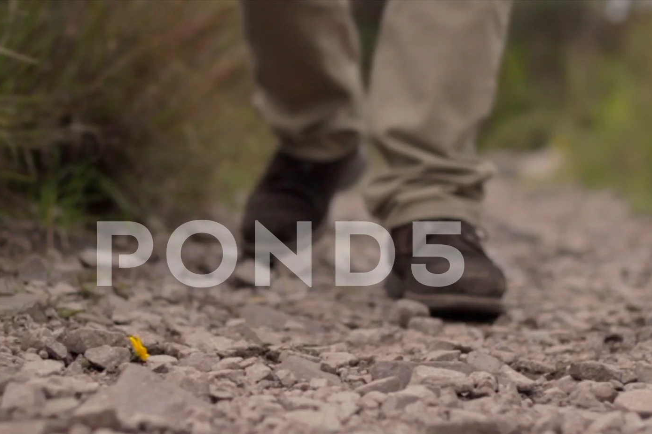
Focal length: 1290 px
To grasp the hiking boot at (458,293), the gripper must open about 0.10 meters.
